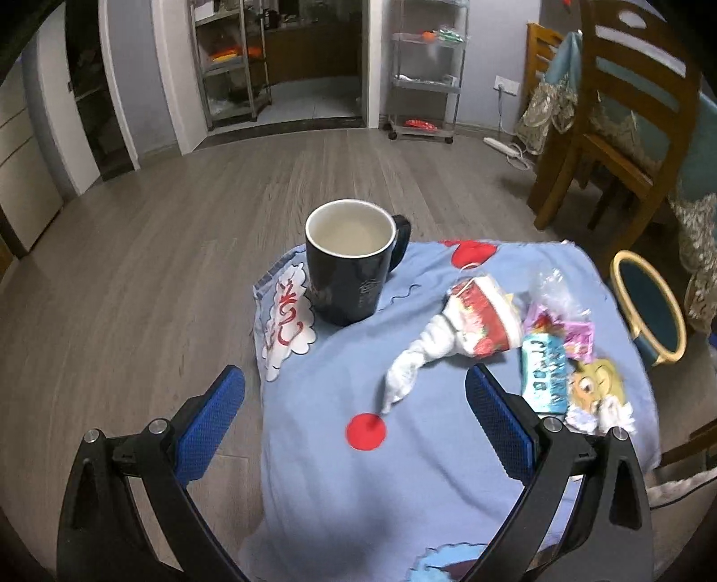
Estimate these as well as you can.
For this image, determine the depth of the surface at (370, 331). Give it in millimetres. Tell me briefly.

The distance from the camera to the surface at (370, 331) is 290mm.

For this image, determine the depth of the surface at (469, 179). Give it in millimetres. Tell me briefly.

The distance from the camera to the surface at (469, 179) is 986mm.

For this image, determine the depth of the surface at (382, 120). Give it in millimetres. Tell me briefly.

The distance from the camera to the surface at (382, 120) is 1294mm.

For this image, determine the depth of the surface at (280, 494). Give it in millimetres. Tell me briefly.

The distance from the camera to the surface at (280, 494) is 192mm.

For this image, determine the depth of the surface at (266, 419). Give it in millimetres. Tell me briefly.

The distance from the camera to the surface at (266, 419) is 244mm.

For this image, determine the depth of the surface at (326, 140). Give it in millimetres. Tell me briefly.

The distance from the camera to the surface at (326, 140) is 1211mm.

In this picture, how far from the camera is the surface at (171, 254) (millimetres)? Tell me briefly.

The surface at (171, 254) has a depth from the camera of 721mm.

